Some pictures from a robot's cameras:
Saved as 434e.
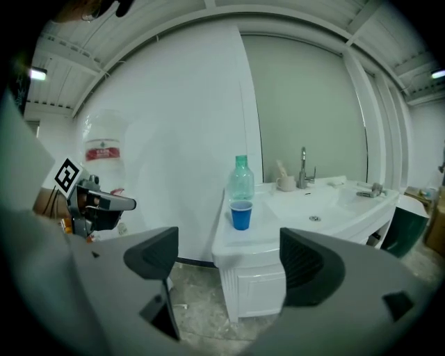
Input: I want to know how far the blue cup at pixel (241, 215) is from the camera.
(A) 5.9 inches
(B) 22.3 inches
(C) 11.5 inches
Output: C
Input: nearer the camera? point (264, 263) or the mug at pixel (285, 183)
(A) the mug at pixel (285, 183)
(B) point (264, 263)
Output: B
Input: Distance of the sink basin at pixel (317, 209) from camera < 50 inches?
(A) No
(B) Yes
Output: B
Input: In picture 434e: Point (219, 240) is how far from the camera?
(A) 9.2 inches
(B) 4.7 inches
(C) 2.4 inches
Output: A
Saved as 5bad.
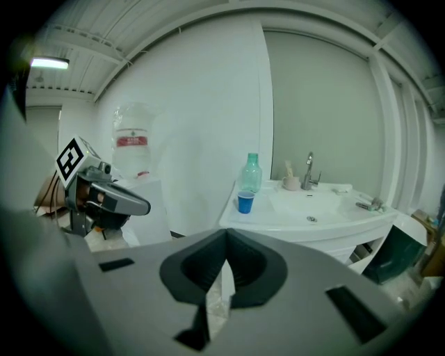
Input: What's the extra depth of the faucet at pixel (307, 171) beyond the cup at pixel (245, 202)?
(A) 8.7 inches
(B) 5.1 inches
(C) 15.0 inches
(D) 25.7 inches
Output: A
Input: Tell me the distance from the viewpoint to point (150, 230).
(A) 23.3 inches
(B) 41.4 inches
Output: A
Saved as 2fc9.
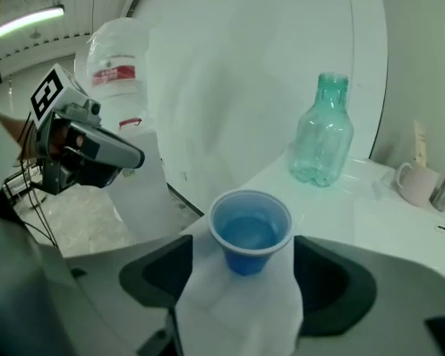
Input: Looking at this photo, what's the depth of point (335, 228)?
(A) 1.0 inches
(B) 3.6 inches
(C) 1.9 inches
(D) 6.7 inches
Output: D
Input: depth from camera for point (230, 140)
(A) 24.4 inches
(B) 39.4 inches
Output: A
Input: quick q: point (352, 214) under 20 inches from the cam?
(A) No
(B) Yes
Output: B
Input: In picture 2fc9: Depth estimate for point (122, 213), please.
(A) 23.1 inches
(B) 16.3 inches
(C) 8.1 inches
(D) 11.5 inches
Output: A
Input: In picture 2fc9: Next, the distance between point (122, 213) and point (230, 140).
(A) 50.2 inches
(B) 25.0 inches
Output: B
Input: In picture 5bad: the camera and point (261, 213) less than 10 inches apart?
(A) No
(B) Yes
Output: A
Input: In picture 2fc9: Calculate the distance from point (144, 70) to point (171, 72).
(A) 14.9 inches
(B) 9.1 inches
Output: A
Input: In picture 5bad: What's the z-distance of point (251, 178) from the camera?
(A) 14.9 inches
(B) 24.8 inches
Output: B
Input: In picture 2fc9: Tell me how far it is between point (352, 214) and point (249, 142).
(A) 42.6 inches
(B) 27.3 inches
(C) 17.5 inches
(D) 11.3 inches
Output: C
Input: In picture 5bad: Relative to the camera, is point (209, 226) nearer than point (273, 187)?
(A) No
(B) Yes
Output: A
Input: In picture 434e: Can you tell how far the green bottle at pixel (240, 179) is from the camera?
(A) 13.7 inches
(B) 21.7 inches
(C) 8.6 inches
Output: B
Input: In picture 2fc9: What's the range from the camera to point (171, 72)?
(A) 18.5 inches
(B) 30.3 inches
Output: B
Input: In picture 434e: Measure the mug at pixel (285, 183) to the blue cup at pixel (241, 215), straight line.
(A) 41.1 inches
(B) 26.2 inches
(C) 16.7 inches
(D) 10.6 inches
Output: C
